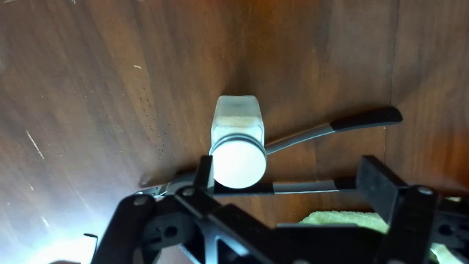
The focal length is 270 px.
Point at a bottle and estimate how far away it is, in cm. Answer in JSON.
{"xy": [236, 149], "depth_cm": 19.3}
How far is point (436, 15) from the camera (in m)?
0.25
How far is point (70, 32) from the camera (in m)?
0.26
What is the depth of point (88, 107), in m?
0.29
